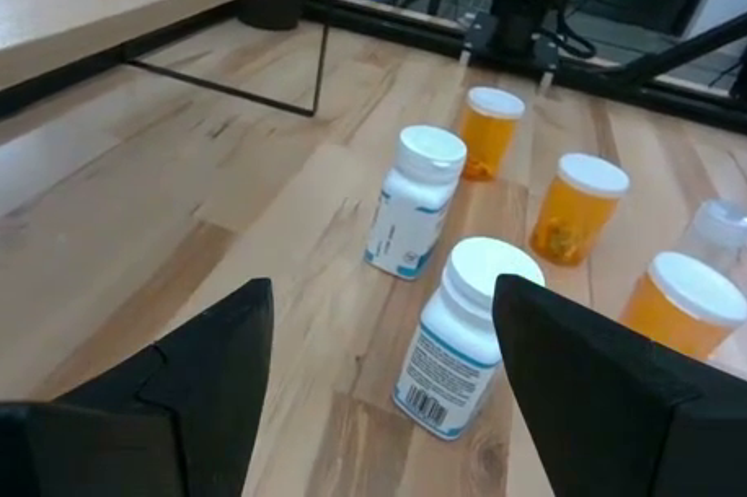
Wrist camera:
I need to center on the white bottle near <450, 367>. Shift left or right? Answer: Hmm, right.
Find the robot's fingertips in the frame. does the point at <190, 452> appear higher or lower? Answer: In the frame, the point at <190, 452> appears lower than the robot's fingertips.
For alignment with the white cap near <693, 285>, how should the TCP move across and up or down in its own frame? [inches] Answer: The sideways and vertical offset from the gripper's axis to the white cap near <693, 285> is 6.3 in to the right and 2.5 in down.
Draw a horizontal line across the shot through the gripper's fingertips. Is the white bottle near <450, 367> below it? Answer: Yes.
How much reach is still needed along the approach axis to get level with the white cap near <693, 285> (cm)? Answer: 12.5 cm along the approach axis.
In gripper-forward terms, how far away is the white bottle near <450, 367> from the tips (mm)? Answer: 86 mm more.
